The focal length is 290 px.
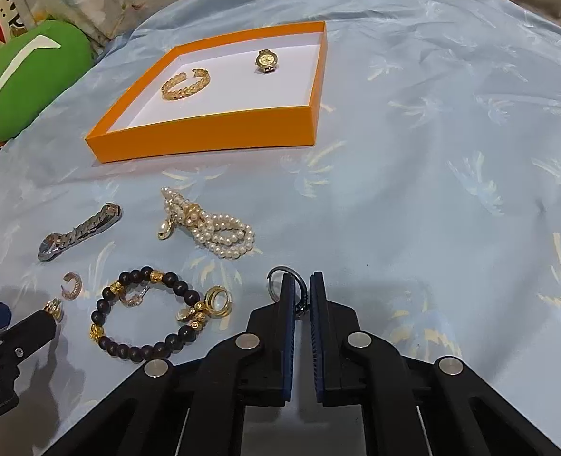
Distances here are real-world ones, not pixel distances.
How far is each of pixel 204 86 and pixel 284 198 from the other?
20.1 cm

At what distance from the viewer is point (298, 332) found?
4.86 inches

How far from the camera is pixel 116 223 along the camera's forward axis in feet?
0.601

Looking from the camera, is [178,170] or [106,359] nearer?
[106,359]

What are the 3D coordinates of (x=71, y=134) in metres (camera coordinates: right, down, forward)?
(-0.289, -0.120, 0.313)

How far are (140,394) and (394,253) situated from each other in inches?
4.70

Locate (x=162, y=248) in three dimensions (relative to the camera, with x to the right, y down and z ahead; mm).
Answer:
(-69, 13, 163)

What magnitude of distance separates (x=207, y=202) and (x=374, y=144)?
11.3 centimetres

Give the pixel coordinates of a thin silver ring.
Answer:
(278,278)

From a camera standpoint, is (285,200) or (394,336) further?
(285,200)

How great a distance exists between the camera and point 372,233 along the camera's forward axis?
0.465 feet

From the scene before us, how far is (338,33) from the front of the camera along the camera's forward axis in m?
0.323

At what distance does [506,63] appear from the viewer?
0.238 metres

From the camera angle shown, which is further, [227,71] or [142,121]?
[227,71]

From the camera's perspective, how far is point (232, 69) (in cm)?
30.2

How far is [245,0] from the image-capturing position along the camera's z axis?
0.387 meters

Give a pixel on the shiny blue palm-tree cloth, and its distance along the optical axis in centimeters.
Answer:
(468, 187), 14.5 centimeters

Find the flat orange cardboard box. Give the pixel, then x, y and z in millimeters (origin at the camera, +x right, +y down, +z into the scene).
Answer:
(207, 132), at (-52, -66, 194)

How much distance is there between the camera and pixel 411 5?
0.313 meters

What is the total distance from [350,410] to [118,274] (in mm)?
145

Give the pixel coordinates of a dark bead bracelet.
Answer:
[145, 313]
